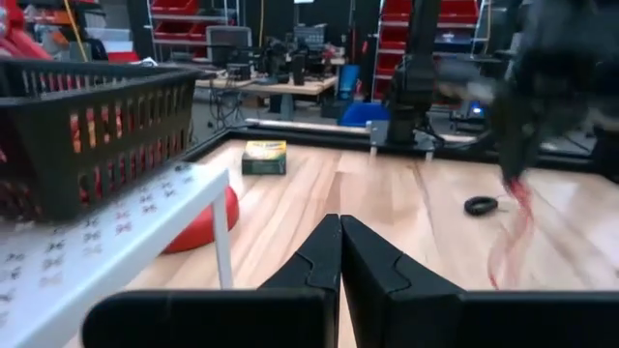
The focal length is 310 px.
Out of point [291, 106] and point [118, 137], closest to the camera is point [118, 137].
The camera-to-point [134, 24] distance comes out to 391 centimeters.
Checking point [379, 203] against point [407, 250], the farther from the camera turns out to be point [379, 203].
